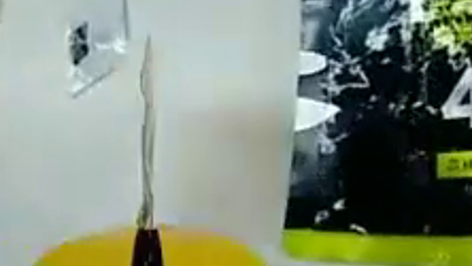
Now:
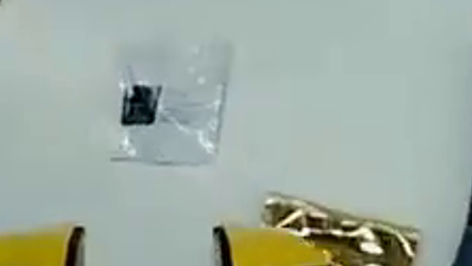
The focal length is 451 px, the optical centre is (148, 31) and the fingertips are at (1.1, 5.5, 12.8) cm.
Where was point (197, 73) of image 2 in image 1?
out of view
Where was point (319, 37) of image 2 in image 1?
out of view
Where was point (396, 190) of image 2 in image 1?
[244, 4]
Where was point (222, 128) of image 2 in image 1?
[129, 29]
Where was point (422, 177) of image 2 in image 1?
out of view
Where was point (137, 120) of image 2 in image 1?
[79, 57]
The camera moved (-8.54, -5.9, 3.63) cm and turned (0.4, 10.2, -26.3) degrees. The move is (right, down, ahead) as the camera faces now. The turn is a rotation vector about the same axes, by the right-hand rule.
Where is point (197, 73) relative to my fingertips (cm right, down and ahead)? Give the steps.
Match in image 1: out of view, so can't triangulate
Depth by eye ≈ 22.6 cm
Right of the camera = (x - centre x) · depth / focal length = (197 - 148) · 22.6 / 451 = 2.5 cm
Down from the camera = (y - centre y) · depth / focal length = (73 - 31) · 22.6 / 451 = 2.1 cm
From the fingertips = (right, down, depth) - fingertips = (2.5, 2.1, 22.6) - (1.1, 5.5, 12.8) = (1.4, -3.4, 9.8) cm
Between the fingers? no
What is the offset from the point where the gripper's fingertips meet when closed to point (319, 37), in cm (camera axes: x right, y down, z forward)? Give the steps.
Match in image 1: out of view, so can't triangulate
Depth by eye ≈ 20.3 cm
Right of the camera ≈ 8.2 cm
Down from the camera ≈ 0.3 cm
From the fingertips = (right, down, depth) - fingertips = (8.2, 0.3, 20.3) - (1.1, 5.5, 12.8) = (7.1, -5.2, 7.5) cm
Between the fingers? no
